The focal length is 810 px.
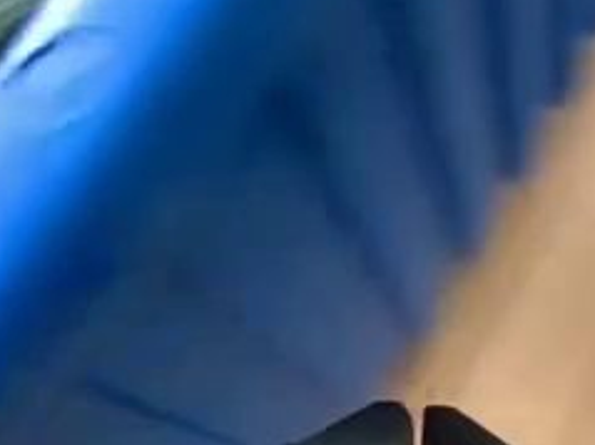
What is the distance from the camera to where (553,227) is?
31.2 cm

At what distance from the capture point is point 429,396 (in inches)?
11.71

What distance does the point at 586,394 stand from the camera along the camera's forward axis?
0.286 meters

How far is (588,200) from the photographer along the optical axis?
0.313m

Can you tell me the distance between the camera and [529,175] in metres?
0.322

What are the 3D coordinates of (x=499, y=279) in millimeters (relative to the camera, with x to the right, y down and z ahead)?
(78, 22, 309)

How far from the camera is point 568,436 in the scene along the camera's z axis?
0.925ft

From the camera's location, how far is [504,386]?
0.293 metres

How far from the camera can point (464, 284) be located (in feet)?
1.021

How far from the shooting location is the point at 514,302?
0.304 m
